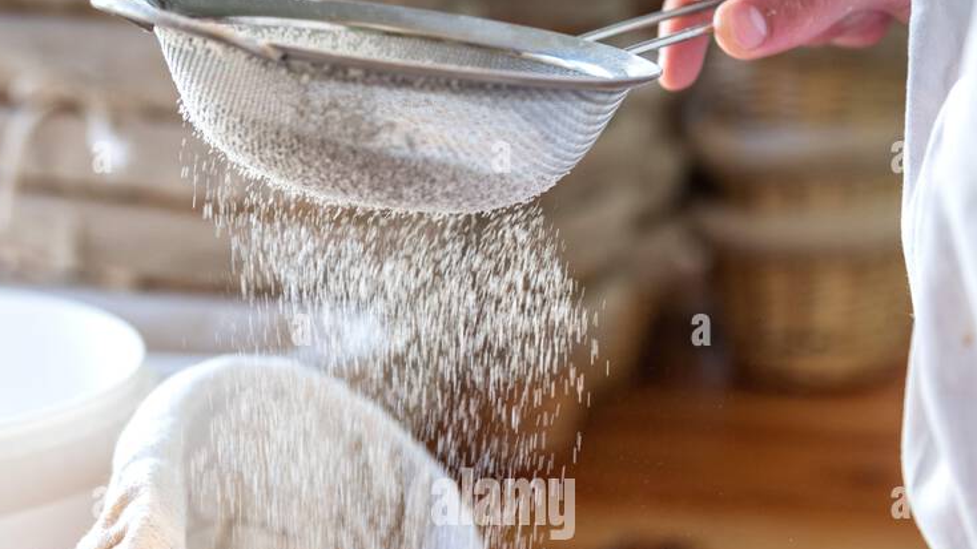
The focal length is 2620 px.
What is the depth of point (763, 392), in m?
1.650
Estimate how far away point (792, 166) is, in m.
1.591
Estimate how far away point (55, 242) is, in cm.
129.8
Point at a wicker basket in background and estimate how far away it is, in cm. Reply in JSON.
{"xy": [804, 213], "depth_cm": 160.7}
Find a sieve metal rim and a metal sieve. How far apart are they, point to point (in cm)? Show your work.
Sieve metal rim: pixel (386, 21), depth ≈ 91.2 cm
Metal sieve: pixel (391, 93), depth ≈ 83.3 cm
Gap in the image plane ≈ 4.0 cm
Depth gap = 91.2 - 83.3 = 7.9 cm
Straight-line distance = sqrt(gap in the image plane^2 + depth gap^2) = sqrt(4.0^2 + 7.9^2) = 8.9 cm
